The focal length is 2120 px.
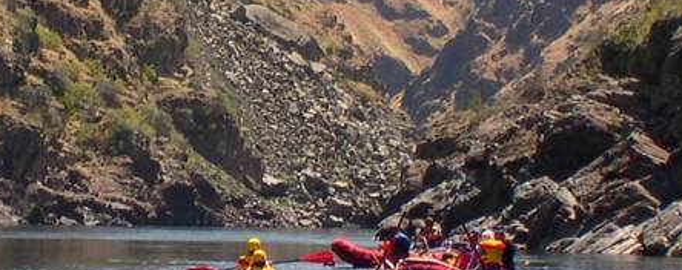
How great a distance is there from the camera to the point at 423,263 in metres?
50.7

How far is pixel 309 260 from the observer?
7447 centimetres

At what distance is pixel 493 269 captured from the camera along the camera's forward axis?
171ft

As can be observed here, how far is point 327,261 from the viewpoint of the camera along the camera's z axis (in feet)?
254

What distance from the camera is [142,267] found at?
76.4 meters

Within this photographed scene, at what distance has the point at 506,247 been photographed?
2162 inches

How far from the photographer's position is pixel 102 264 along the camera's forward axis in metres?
79.1
